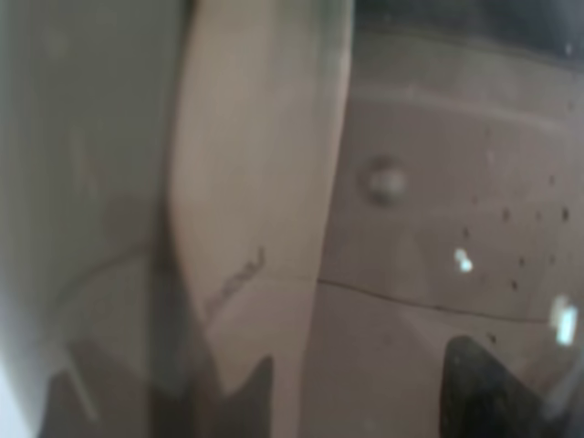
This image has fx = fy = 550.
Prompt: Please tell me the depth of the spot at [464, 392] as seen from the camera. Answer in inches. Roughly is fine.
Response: 4 inches

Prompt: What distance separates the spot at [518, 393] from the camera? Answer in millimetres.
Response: 92 millimetres

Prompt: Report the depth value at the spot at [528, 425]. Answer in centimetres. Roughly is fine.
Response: 8 centimetres

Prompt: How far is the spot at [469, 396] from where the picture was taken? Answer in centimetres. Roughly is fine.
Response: 10 centimetres

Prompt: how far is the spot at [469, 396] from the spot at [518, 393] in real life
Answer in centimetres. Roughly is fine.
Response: 1 centimetre

